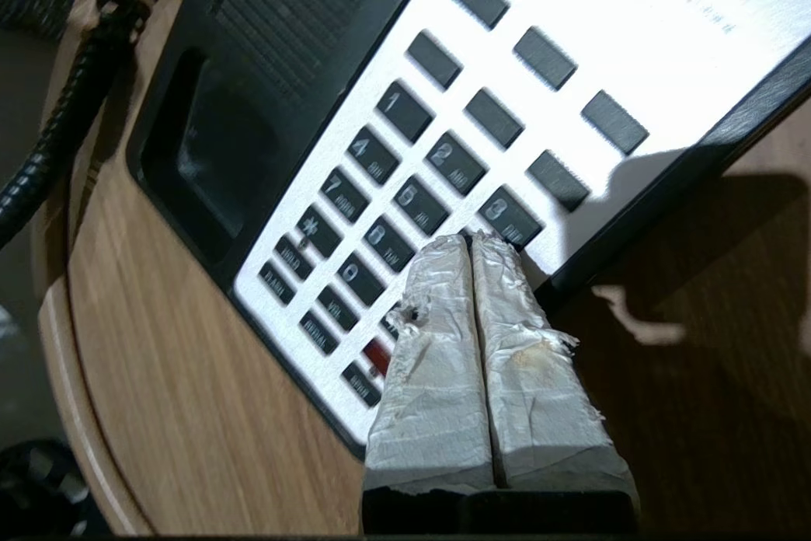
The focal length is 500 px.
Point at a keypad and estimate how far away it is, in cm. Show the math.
Position in the image: (417, 203)
Endpoints: (403, 187), (438, 226)
Apparent size = √((438 - 403)² + (226 - 187)²) = 52 px
True size ≈ 1.4 cm
Depth = focal length × true size / apparent size = 500 × 1.4 / 52 = 13.5 cm
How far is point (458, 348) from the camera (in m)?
0.088
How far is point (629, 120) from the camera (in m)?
0.105
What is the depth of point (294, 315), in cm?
15.9
